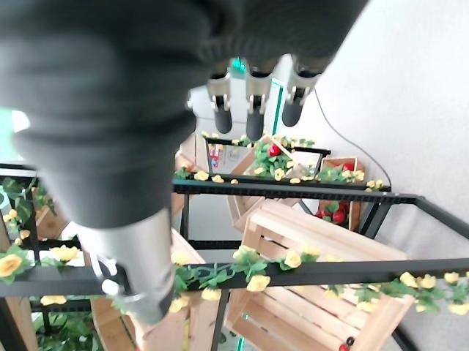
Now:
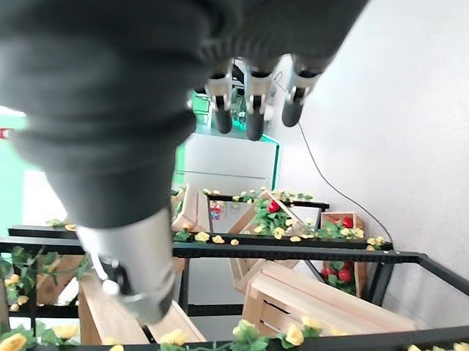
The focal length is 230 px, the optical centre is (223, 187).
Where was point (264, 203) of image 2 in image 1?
[264, 147]
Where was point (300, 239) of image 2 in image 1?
[300, 181]
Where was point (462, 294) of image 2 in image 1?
[455, 233]
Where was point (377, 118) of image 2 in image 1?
[394, 53]
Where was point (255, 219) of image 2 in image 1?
[255, 163]
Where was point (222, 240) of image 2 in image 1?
[221, 180]
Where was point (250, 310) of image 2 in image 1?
[249, 241]
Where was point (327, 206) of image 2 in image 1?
[329, 152]
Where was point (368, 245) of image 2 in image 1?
[367, 187]
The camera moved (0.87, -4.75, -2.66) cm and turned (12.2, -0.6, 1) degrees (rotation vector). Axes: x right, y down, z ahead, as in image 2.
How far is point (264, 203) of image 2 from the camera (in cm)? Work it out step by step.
Same point in image 1: (264, 147)
Lens distortion: small
Corrected for the turn = (264, 147) rotated by (-12.2, 0.6, -1) degrees = (266, 196)
Shift in y = 196 − 203 = -7 px, too small to triangulate
Depth ≈ 134.8 cm
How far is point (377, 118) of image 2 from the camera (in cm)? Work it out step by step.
Same point in image 1: (394, 53)
Lens distortion: small
Corrected for the turn = (394, 53) rotated by (-12.2, 0.6, -1) degrees = (380, 109)
Shift in y = 109 − 118 = -9 px, too small to triangulate
Depth ≈ 122.0 cm
